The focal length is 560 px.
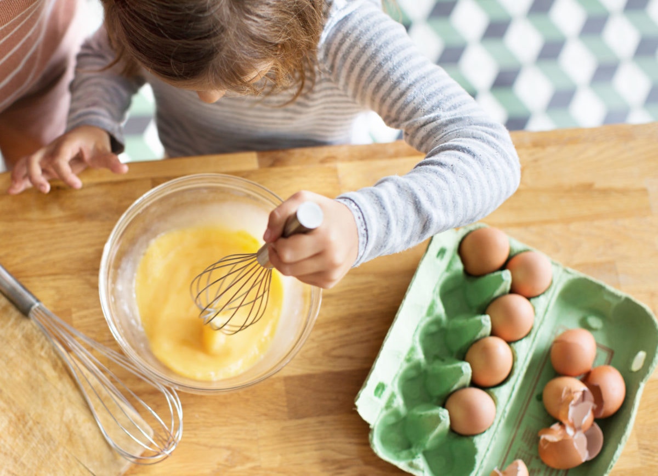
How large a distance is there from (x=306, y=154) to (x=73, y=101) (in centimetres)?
35

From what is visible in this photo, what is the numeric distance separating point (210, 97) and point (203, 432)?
40 cm

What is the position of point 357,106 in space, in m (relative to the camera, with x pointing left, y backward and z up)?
(-0.04, -0.82, 0.19)

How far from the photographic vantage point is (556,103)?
151cm

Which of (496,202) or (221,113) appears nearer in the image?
(496,202)

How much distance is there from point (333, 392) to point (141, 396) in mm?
237

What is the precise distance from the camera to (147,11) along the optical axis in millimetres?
470

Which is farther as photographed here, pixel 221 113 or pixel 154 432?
pixel 221 113

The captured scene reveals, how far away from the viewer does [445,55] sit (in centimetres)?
150

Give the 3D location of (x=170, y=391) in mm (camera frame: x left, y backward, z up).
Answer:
(192, -682, -186)

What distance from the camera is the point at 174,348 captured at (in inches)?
26.9

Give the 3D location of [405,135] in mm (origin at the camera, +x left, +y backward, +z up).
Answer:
(-97, -713, 130)

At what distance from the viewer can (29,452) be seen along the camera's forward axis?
62 centimetres

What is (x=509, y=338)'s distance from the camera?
714 mm

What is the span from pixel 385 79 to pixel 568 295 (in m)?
0.39

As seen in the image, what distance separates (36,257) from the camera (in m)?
0.71

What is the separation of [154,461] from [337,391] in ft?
0.77

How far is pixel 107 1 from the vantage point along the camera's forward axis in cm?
52

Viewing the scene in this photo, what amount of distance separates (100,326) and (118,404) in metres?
0.10

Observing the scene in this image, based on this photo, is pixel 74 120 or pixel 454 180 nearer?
pixel 454 180

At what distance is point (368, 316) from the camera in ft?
2.42
